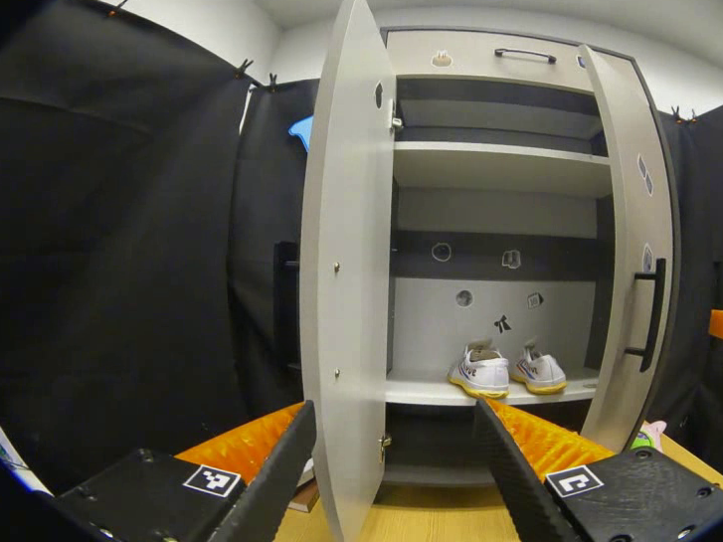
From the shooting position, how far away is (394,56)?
442 mm

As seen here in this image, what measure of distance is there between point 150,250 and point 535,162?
904 mm

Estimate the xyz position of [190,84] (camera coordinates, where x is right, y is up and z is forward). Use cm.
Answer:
(-55.7, 63.3, 70.7)

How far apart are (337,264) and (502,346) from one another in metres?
0.587

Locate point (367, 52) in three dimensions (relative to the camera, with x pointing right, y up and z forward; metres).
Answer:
(-0.005, 0.273, 0.272)

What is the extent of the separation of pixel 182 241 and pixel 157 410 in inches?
21.61

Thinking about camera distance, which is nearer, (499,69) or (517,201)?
(499,69)

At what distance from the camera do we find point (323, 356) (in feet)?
0.751

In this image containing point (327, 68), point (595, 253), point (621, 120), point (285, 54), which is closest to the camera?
point (327, 68)

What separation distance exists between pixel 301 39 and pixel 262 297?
167.9 cm

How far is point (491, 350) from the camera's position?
0.527m

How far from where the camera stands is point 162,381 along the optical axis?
27.99 inches

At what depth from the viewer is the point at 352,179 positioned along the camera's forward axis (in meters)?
0.277

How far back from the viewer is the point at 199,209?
85.3 cm

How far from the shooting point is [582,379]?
0.493 meters

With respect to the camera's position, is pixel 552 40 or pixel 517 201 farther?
pixel 517 201

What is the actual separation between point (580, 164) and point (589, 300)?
39.2 centimetres

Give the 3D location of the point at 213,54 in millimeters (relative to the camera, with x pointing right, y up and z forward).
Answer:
(-541, 807, 737)

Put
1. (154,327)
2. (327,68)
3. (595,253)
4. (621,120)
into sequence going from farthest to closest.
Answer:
(154,327) → (595,253) → (621,120) → (327,68)

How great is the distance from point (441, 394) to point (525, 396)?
0.141 meters

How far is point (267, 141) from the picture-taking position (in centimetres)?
100.7

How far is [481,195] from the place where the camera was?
2.164 ft

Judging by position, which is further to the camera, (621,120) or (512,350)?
(512,350)
